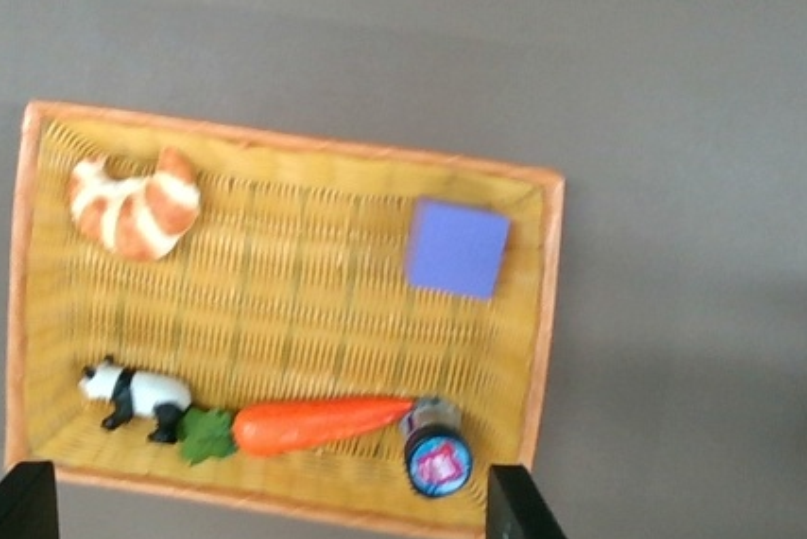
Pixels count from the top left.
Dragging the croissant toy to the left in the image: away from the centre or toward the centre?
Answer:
away from the centre
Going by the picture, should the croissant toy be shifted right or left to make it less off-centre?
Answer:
right
